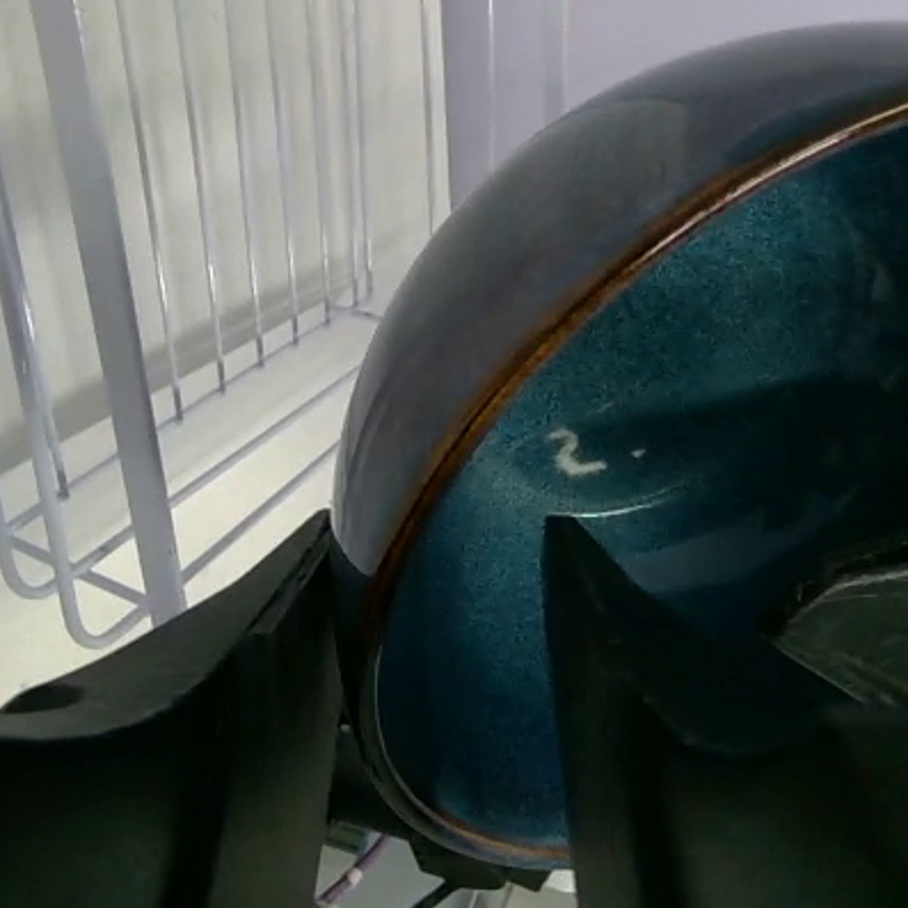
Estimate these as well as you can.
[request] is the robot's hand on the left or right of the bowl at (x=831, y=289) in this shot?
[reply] left
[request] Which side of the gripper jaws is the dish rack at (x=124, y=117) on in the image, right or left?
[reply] left
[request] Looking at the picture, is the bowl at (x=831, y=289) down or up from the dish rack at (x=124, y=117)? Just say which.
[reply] down
